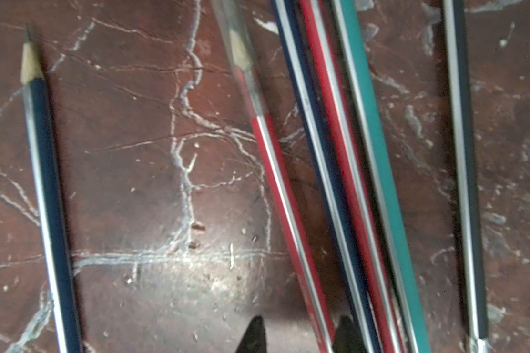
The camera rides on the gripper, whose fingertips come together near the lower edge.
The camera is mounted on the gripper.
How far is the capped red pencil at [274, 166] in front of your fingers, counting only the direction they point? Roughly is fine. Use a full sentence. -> The fingertips would draw even with the capped red pencil at [274, 166] after a forward move of 0.03m.
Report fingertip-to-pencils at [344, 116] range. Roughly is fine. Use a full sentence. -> The Euclidean distance from the gripper fingertips to the pencils at [344, 116] is 0.06m.
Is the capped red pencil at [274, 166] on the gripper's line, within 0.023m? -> no
